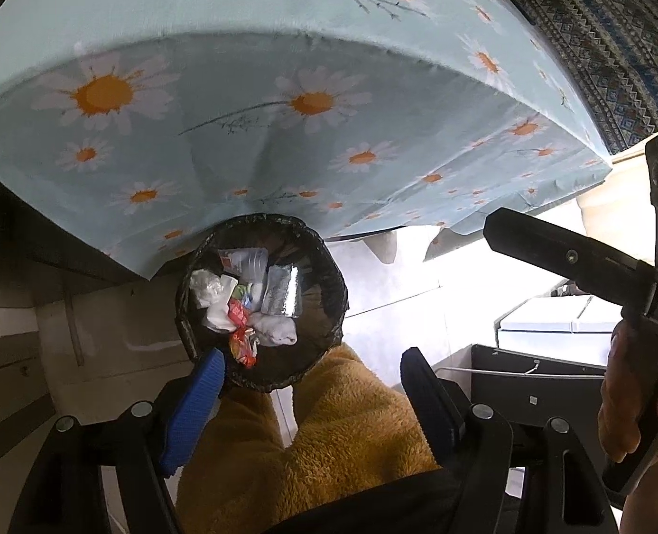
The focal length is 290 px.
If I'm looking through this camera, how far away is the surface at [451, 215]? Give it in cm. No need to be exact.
61 centimetres.
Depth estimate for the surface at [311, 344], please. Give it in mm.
430 millimetres.
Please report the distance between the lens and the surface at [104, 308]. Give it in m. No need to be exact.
0.68 metres.
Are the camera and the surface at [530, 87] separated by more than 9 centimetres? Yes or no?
Yes.
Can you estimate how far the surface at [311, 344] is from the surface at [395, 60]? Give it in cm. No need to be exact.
39 centimetres.
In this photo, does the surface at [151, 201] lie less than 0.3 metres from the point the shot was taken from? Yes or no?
Yes.
